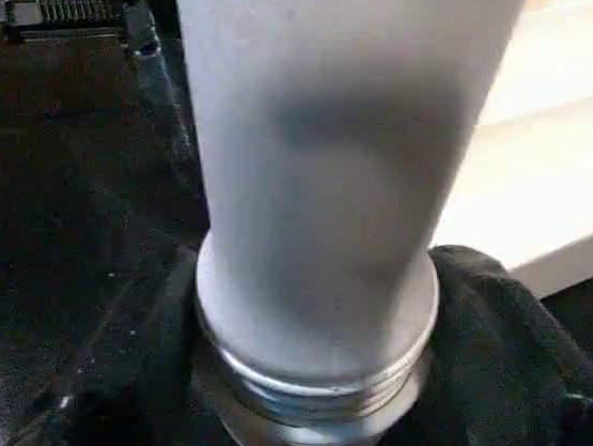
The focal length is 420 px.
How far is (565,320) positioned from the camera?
13.6cm

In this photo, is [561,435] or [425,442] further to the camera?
[425,442]

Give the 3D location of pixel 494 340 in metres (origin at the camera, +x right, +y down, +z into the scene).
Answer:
(0.033, 0.020, 0.071)

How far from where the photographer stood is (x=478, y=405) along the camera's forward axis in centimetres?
7.5

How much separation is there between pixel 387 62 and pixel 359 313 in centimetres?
3.9

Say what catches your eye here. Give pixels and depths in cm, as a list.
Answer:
- threaded collar [315, 400]: 7.4 cm

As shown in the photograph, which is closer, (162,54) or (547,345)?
(547,345)

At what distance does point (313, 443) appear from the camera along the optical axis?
79 mm

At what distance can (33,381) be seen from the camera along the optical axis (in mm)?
115

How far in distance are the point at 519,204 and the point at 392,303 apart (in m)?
0.098

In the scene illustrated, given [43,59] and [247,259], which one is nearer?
[247,259]

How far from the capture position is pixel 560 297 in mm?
139

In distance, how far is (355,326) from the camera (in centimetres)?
6.8

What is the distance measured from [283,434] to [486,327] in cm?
4.3

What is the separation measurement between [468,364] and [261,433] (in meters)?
0.042

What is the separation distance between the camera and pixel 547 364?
0.062 metres

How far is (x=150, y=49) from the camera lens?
140mm

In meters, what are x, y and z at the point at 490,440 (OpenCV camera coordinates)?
(0.033, 0.037, 0.072)
